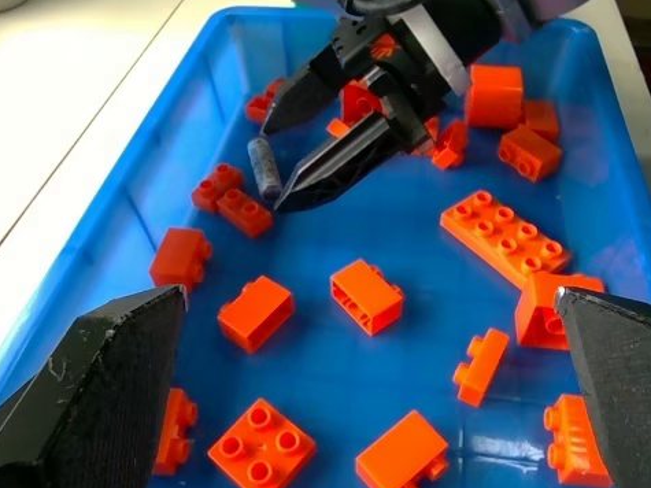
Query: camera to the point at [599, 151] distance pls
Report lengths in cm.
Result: 26 cm
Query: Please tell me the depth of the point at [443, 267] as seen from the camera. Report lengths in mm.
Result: 265 mm
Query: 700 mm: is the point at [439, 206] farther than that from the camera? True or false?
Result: false
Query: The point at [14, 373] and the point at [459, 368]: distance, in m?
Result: 0.16 m
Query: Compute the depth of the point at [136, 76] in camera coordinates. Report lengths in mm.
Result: 412 mm
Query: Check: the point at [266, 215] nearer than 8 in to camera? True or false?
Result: false
